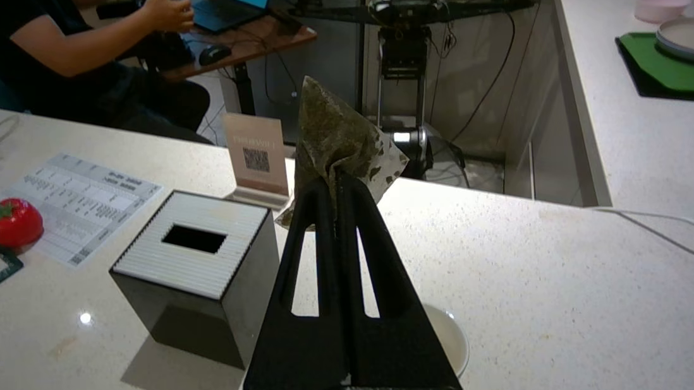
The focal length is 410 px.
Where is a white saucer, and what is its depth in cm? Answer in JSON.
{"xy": [449, 334], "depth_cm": 41.5}
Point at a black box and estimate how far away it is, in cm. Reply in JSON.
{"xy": [197, 272], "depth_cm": 41.5}
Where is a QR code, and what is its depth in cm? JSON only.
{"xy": [255, 158], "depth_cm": 65.5}
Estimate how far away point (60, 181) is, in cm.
78.8
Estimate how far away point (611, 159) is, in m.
0.696
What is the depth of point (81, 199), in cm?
74.8
